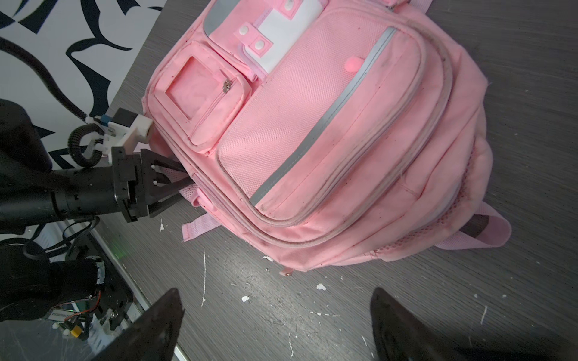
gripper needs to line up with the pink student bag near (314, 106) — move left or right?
Right.
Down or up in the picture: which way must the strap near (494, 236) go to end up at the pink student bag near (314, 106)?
Up.
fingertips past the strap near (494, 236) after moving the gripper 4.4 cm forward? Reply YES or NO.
NO.
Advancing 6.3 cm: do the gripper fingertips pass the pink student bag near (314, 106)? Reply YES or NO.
NO.
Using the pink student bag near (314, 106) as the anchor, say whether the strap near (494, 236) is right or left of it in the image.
Right.
